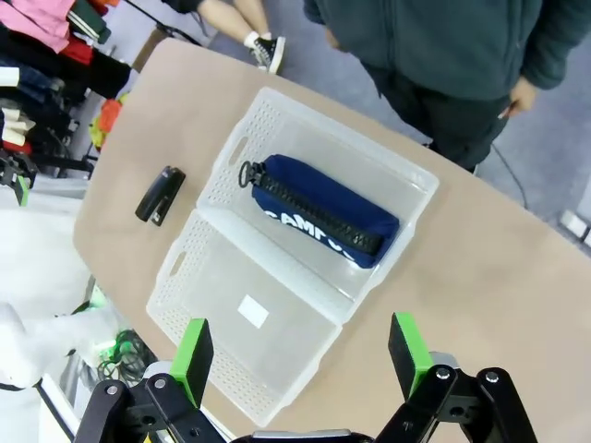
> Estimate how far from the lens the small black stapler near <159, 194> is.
58.5 centimeters
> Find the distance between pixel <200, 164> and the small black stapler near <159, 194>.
9.6 centimeters
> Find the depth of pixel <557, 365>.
34.0 centimeters
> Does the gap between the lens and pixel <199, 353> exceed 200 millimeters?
no
